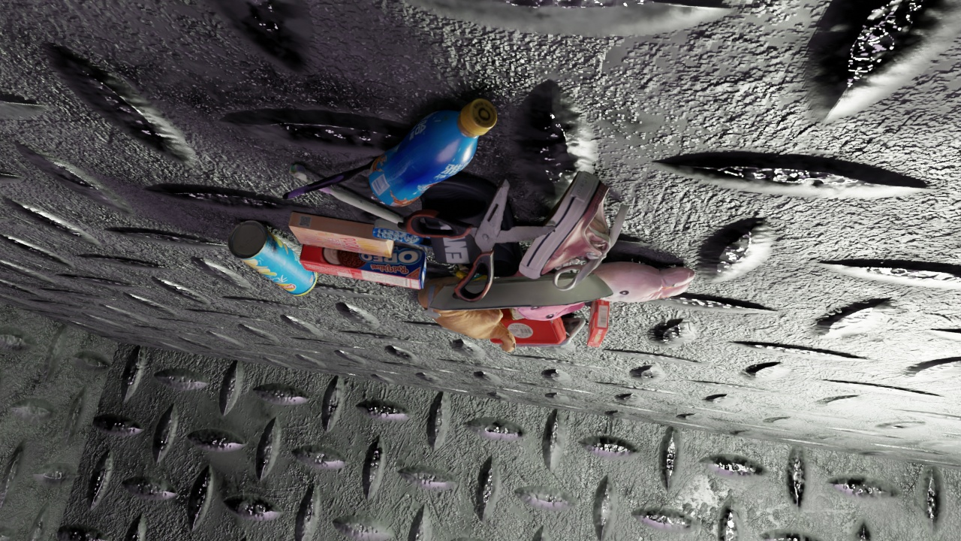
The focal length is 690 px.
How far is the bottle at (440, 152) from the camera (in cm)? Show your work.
Opposite edges: (374, 197), (492, 103)
True span across the line of sight ≈ 15.6 cm
Apparent span = √((492 − 374)² + (197 − 103)²) = 151 px
Depth = focal length × true span / apparent span = 690 × 15.6 / 151 = 71.3 cm
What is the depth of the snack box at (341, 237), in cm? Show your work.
Opposite edges: (288, 226), (394, 243)
True span across the line of sight ≈ 17.0 cm
Apparent span = √((394 − 288)² + (243 − 226)²) = 107 px
Depth = focal length × true span / apparent span = 690 × 17.0 / 107 = 109.6 cm
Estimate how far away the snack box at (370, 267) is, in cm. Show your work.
Opposite edges: (301, 251), (426, 271)
True span across the line of sight ≈ 21.5 cm
Apparent span = √((426 − 301)² + (271 − 251)²) = 127 px
Depth = focal length × true span / apparent span = 690 × 21.5 / 127 = 116.8 cm
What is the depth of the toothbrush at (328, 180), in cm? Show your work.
Opposite edges: (282, 197), (371, 166)
True span across the line of sight ≈ 11.9 cm
Apparent span = √((371 − 282)² + (197 − 166)²) = 94 px
Depth = focal length × true span / apparent span = 690 × 11.9 / 94 = 87.4 cm
